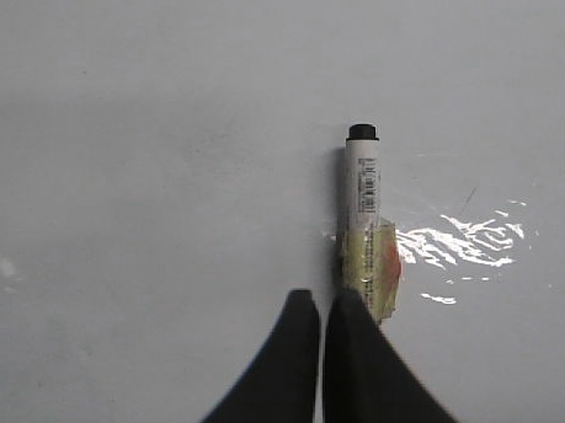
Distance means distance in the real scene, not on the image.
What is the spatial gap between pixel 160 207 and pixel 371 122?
11.1 cm

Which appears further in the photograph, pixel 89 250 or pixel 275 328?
pixel 89 250

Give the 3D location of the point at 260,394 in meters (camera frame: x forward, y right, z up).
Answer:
(0.080, -0.003, -0.023)

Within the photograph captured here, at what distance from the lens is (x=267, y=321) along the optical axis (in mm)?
304

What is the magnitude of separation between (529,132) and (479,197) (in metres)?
0.042

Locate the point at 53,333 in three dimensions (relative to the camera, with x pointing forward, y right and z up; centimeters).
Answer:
(30.3, -10.8, -5.7)

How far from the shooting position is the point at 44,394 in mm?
305

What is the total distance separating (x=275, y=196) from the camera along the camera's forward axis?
11.81 inches

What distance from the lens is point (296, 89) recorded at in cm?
29.7

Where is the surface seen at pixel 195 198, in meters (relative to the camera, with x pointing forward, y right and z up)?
(0.300, -0.042, 0.007)

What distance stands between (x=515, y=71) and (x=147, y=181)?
0.192 meters

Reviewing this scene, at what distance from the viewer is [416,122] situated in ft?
0.979

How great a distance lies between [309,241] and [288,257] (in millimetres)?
13

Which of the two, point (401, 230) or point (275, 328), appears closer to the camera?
point (275, 328)

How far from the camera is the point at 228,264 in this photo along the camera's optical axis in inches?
11.89

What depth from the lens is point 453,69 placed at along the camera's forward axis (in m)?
0.297

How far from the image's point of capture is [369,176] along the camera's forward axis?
10.67 inches

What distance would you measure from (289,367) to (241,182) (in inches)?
8.55

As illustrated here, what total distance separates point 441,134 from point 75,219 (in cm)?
18.3

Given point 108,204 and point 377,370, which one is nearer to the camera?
point 377,370

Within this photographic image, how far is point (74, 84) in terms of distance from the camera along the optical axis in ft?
0.971
